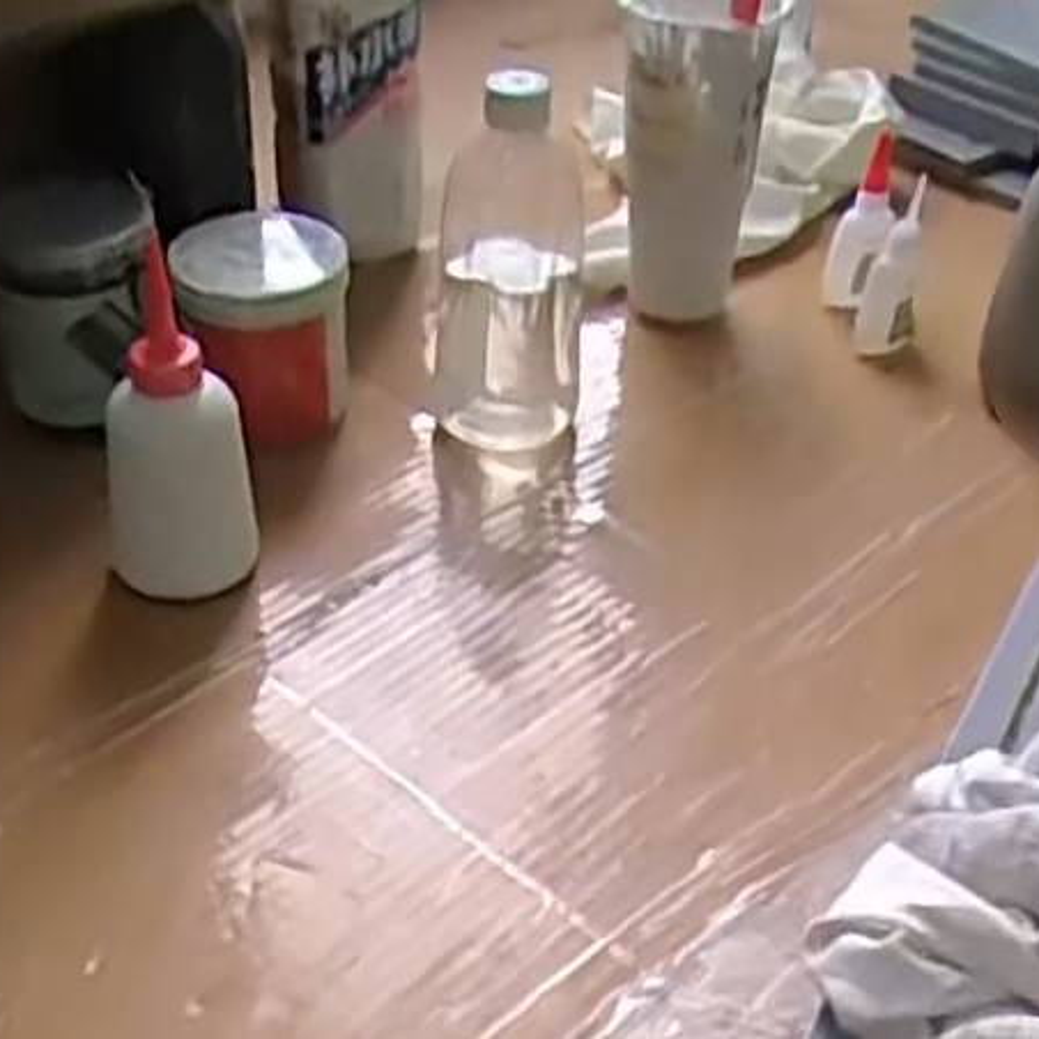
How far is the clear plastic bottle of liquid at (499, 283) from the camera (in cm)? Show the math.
Opposite edges: (518, 67), (501, 453)
True size ≈ 19.0 cm
Apparent size = √((518 - 501)² + (453 - 67)²) = 386 px
Focal length ≈ 1570 px
Depth = focal length · true size / apparent size = 1570 · 19.0 / 386 = 77.3 cm
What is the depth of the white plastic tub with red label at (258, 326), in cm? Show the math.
Opposite edges: (258, 211), (258, 445)
True size ≈ 11.6 cm
Apparent size = 445 - 211 = 234 px
Depth = focal length · true size / apparent size = 1570 · 11.6 / 234 = 77.8 cm
